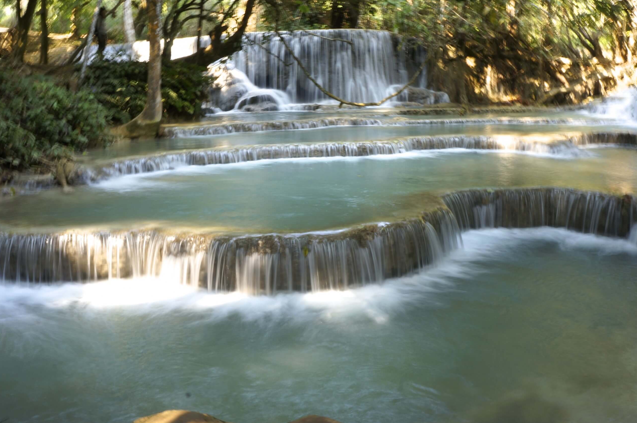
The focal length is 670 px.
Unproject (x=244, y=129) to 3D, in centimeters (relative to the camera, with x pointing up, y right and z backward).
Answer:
(169, -153, -1381)

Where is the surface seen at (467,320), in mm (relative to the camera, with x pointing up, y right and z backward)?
(-873, 1189, -5338)

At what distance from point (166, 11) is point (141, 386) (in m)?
17.8

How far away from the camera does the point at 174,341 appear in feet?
16.4

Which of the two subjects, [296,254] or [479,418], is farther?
[296,254]

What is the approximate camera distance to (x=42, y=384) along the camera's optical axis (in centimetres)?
441

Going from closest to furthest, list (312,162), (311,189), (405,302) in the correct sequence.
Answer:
(405,302) → (311,189) → (312,162)

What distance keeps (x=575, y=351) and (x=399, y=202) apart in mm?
2793

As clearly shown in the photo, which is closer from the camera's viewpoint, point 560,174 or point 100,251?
point 100,251

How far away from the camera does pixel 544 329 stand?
5132 mm

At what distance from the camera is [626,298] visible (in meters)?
5.76

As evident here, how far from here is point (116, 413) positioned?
4053 mm

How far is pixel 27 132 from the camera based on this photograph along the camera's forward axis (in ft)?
30.0

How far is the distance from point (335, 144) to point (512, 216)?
3.84m

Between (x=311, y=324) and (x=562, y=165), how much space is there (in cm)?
586

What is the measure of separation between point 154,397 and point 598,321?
11.2 feet

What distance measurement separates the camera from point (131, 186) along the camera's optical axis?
28.2 ft

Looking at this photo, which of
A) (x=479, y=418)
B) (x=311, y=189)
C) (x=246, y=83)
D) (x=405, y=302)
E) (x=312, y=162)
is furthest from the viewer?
(x=246, y=83)

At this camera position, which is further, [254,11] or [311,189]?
[254,11]

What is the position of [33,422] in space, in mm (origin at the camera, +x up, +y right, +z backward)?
(-1228, -1662, -3943)

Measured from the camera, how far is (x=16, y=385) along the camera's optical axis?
4.40 metres

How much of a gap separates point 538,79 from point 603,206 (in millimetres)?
16011

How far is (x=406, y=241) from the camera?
6.18 m
